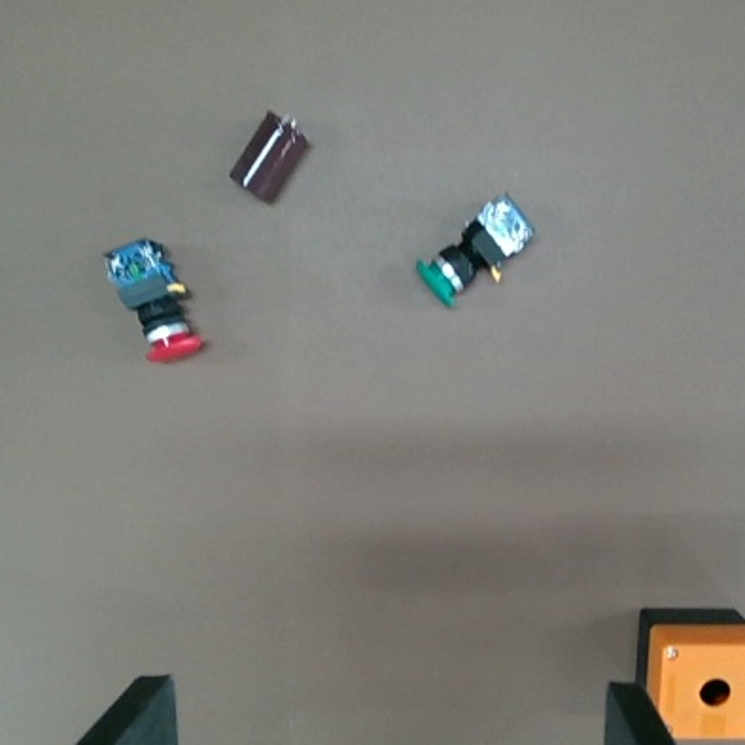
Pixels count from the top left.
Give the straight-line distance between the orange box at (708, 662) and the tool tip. Around 39.7 cm.
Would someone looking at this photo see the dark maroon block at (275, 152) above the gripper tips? Yes.
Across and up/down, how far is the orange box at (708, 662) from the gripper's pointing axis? 19.3 cm to the right, 13.7 cm down.
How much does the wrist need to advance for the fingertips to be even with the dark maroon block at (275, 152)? Around 34.5 cm.
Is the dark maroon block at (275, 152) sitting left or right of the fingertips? Left.
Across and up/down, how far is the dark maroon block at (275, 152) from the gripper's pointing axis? 9.8 cm to the left, 20.5 cm up.
